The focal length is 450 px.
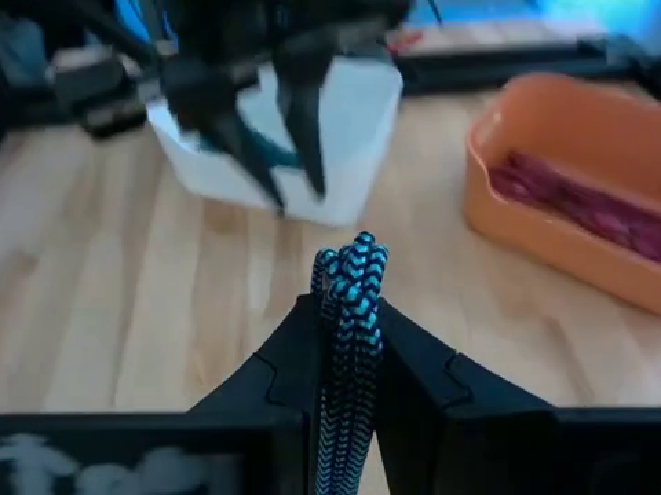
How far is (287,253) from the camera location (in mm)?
365

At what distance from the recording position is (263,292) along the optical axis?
34.0 centimetres

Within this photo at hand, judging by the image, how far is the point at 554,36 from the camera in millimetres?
594

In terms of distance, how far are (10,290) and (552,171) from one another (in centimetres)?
46.8

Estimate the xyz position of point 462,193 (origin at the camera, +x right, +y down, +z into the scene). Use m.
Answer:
(0.118, -0.049, 0.412)

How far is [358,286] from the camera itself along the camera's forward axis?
9.0 cm

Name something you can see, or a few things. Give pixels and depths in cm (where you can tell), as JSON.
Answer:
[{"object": "USB cable", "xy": [349, 275]}, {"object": "white bin", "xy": [343, 131], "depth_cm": 44.2}]

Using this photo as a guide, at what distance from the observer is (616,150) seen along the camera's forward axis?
388mm

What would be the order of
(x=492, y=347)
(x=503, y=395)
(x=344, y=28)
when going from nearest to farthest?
1. (x=503, y=395)
2. (x=344, y=28)
3. (x=492, y=347)

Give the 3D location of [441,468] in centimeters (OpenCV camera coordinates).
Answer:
(1.6, 3.2, 6.5)

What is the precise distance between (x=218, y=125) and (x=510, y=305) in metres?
0.240

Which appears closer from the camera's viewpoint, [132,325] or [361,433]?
[361,433]

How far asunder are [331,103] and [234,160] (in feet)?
0.739

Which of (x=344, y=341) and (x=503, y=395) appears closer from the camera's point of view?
(x=503, y=395)

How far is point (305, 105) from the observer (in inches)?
9.13

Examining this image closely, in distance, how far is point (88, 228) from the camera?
15.00 inches

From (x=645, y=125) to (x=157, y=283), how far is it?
0.406m

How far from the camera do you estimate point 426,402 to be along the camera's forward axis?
6.9 cm
